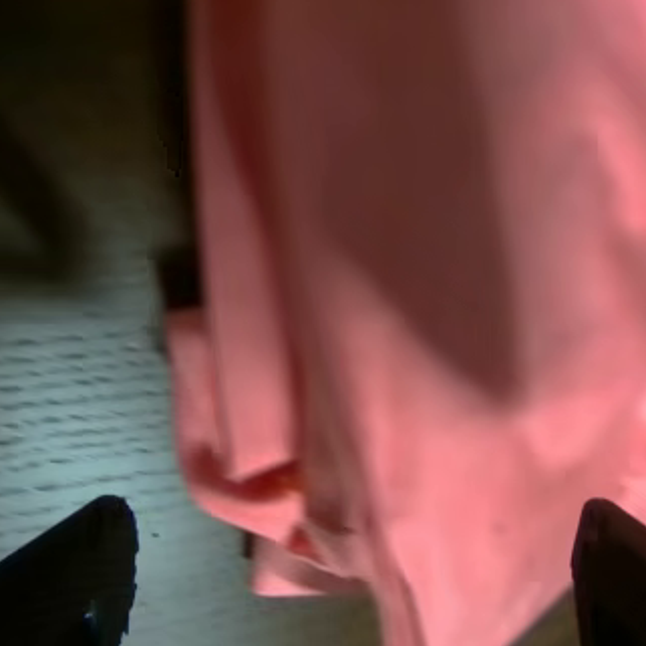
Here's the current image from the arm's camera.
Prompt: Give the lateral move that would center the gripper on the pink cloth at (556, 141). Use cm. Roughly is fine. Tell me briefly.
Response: About 3 centimeters to the right.

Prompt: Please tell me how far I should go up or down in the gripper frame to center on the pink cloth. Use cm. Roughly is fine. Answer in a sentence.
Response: The pink cloth is 5 centimeters up.

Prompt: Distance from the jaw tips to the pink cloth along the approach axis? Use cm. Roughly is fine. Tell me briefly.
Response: 3 centimeters forward.

